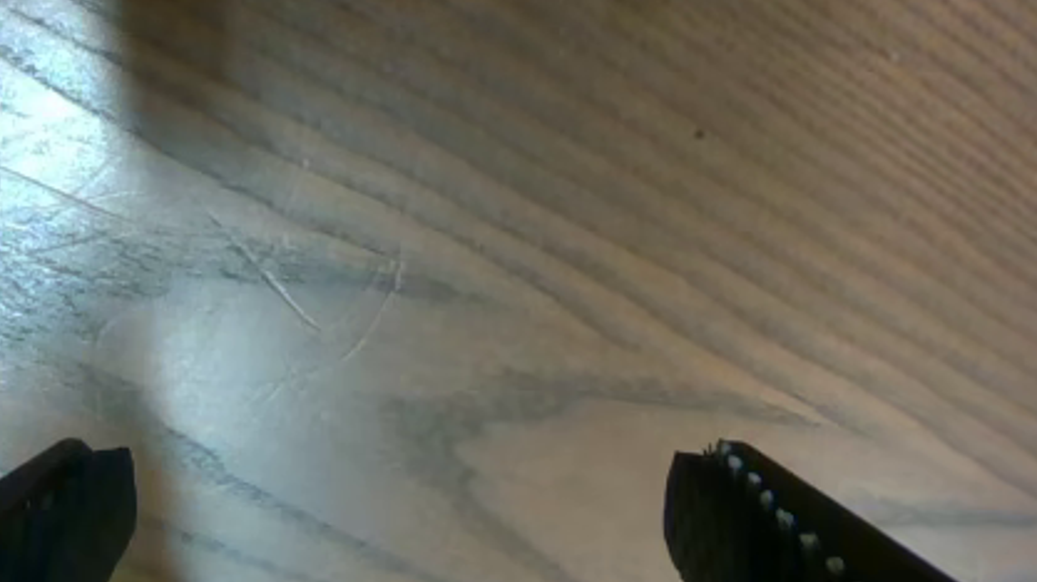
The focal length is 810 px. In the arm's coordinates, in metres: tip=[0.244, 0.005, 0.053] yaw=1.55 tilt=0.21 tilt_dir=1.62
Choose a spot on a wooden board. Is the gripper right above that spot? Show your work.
Wooden board: at (396, 130)
Spot straight below the gripper: (329, 235)
Error right in the image ≈ 0.012 m
Error up in the image ≈ 0.021 m
Image right, in the arm's axes = (cos(yaw), sin(yaw)) = (cos(1.55), sin(1.55)) = (0.021, 1.000)
Image up, in the arm's axes = (-sin(yaw), cos(yaw)) = (-1.000, 0.021)
Move = error right * image right + error up * image up = 0.012 * (0.021, 1.000) + 0.021 * (-1.000, 0.021) = (-0.021, 0.012) m
New position = tip + move = (0.244, 0.005) + (-0.021, 0.012) = (0.223, 0.017) m
Distance to move = sqrt((-0.021)^2 + 0.012^2) = 0.024 m
Lined up (within 0.02 m)? 0.024 >= 0.02, so no
